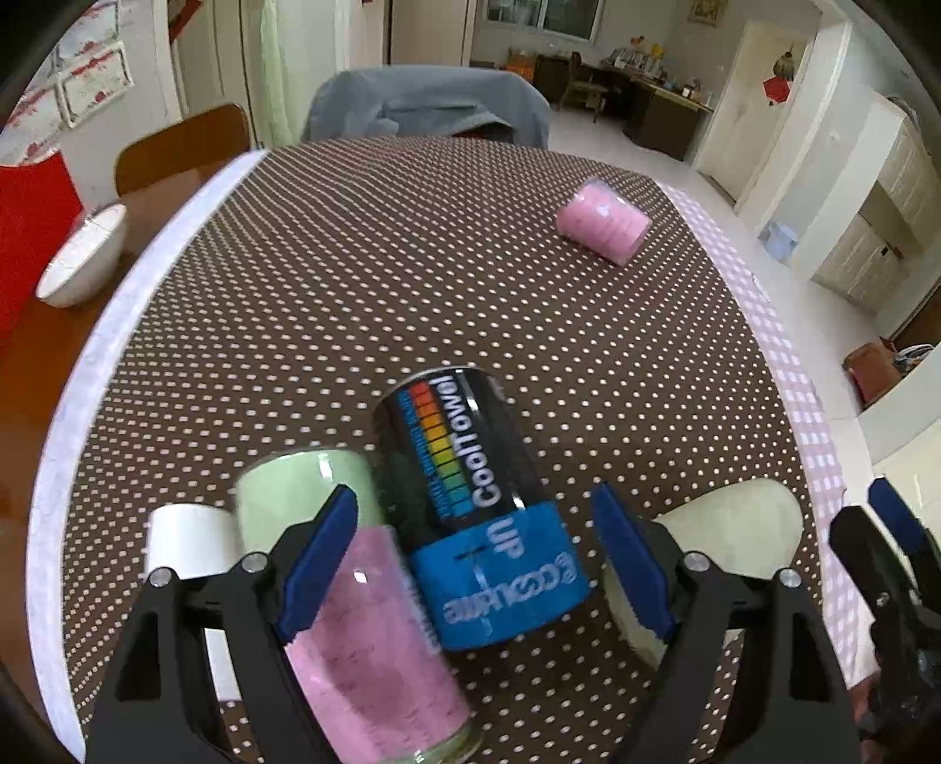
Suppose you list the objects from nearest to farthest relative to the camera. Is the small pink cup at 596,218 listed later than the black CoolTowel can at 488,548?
yes
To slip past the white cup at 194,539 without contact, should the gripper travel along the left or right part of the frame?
right
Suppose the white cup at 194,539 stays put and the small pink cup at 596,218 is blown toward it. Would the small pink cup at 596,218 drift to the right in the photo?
no
